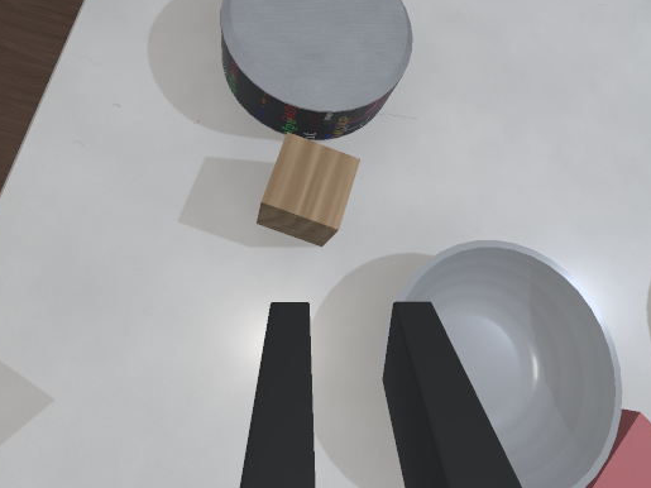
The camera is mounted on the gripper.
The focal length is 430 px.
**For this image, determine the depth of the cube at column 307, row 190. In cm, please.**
16.3 cm

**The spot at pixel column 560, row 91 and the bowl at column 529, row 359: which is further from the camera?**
The spot at pixel column 560, row 91

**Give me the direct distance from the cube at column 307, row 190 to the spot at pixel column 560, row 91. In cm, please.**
17.1 cm

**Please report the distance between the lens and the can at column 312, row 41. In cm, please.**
17.3 cm

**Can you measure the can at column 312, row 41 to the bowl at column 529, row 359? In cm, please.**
16.8 cm

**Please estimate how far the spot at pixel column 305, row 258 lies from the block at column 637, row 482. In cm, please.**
15.3 cm

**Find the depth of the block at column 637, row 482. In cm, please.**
17.2 cm

